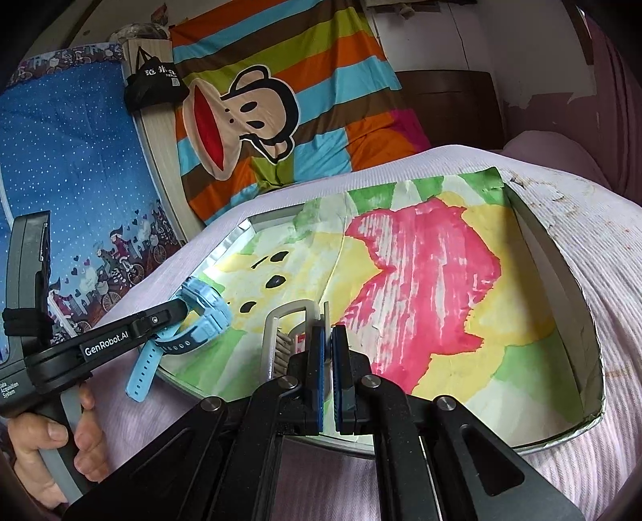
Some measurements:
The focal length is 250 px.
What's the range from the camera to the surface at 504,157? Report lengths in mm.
Roughly 290 millimetres.

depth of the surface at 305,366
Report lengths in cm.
9.2 centimetres from the camera.

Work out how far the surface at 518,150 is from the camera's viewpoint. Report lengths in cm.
I'd say 63.3 centimetres.

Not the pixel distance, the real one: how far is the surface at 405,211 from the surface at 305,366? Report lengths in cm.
I'd say 20.6 centimetres.

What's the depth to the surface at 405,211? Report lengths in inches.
Close to 9.7 inches.

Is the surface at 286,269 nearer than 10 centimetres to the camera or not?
No

